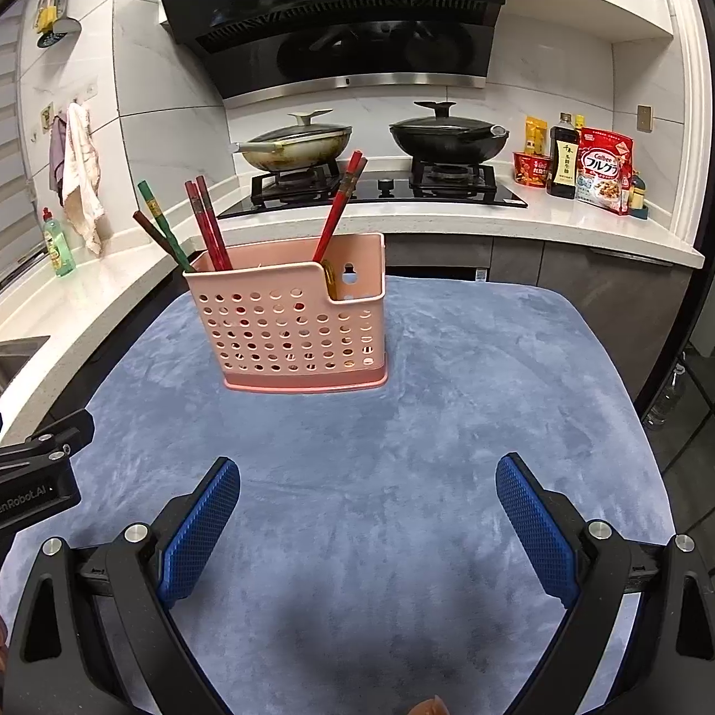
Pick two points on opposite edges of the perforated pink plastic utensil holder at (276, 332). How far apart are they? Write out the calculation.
Real size ≈ 15.9 cm
Edges: (282, 240), (296, 392)
Size in the image = √((296 − 282)² + (392 − 240)²) = 153 px
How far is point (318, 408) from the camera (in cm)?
34.2
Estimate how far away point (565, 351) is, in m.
0.386
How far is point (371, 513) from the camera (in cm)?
25.5
